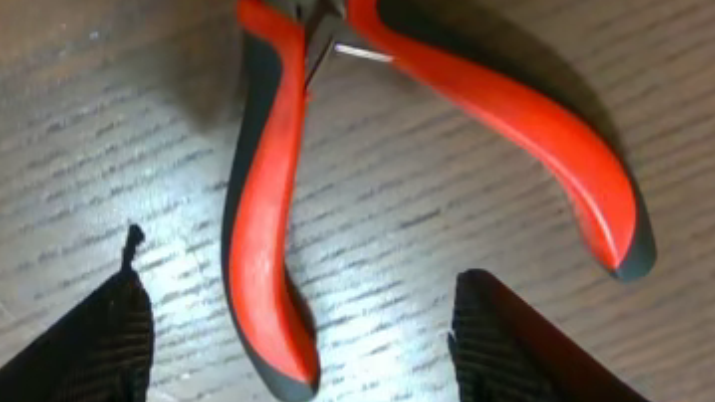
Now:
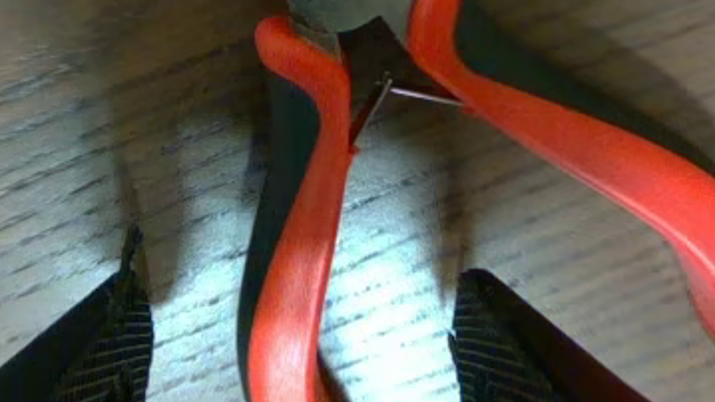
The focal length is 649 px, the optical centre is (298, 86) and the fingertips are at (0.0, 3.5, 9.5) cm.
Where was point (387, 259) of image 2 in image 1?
[338, 190]
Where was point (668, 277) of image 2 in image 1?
[559, 208]
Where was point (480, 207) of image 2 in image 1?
[409, 148]
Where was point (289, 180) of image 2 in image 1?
[259, 120]
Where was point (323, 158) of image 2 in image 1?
[284, 100]
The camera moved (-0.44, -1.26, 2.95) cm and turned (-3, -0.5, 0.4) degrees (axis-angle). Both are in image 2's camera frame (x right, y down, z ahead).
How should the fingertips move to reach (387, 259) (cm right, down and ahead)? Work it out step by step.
In image 1: (338, 190)
Lens distortion: small
Corrected for the turn = (338, 190) rotated by (3, 0.5, -0.4) degrees = (344, 155)
Shift in y = 155 - 259 = -104 px
Pixels from centre = 155 - 86 = 69 px
Depth = (focal length × move down - pixels from centre × move ahead) / shift = (649 × (-1.26) - 69 × 2.95) / (-104) = (-817.74 - 203.55) / (-104) = -1021.29 / (-104) = 9.8 cm
Right of the camera = (x - centre x) × depth / focal length = (387 - 298) × 9.8 / 649 = 1.3 cm
Down from the camera = (y - centre y) × depth / focal length = (259 - 86) × 9.8 / 649 = 2.6 cm
Offset = (right, down, depth) - fingertips = (1.3, 2.6, 9.8) - (0.0, 3.5, 9.5) = (1.3, -0.9, 0.3) cm
Would closing now pinch that exact spot? maybe
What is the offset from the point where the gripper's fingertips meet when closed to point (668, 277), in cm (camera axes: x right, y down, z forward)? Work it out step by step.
In image 1: (559, 208)
Lens distortion: small
Corrected for the turn = (559, 208) rotated by (3, 0.5, -0.4) degrees = (564, 172)
Shift in y = 172 - 277 = -105 px
Pixels from centre = 172 - 86 = 86 px
Depth = (focal length × move down - pixels from centre × move ahead) / shift = (649 × (-1.26) - 86 × 2.95) / (-105) = (-817.74 - 253.7) / (-105) = -1071.44 / (-105) = 10.2 cm
Right of the camera = (x - centre x) × depth / focal length = (668 - 298) × 10.2 / 649 = 5.8 cm
Down from the camera = (y - centre y) × depth / focal length = (277 - 86) × 10.2 / 649 = 3.0 cm
Offset = (right, down, depth) - fingertips = (5.8, 3.0, 10.2) - (0.0, 3.5, 9.5) = (5.8, -0.5, 0.7) cm
Would closing now pinch that exact spot? no
